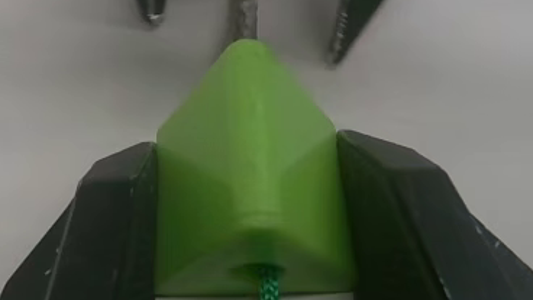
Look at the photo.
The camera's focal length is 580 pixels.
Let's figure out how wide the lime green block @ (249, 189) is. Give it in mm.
27 millimeters.

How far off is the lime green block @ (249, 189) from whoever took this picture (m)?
0.073 meters.

